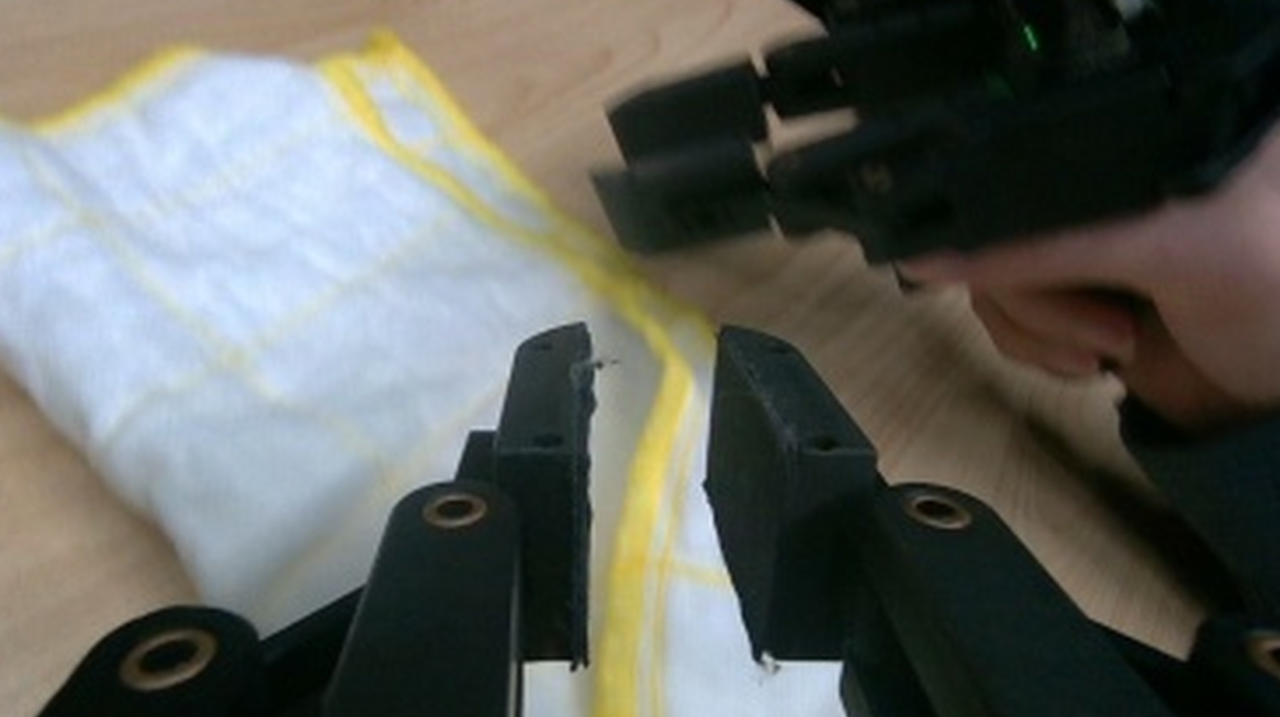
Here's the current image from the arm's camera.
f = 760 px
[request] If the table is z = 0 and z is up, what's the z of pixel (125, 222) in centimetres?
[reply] about 1.8 cm
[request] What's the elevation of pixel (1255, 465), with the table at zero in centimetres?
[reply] about 4.7 cm
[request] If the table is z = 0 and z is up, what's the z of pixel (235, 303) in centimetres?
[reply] about 1.7 cm
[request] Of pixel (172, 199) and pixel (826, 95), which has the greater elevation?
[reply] pixel (826, 95)
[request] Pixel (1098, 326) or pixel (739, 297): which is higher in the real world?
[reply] pixel (1098, 326)
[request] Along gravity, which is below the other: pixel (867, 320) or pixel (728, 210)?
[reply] pixel (867, 320)
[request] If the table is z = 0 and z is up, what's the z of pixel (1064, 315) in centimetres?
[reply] about 5.4 cm
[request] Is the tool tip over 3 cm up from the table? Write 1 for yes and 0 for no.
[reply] 1
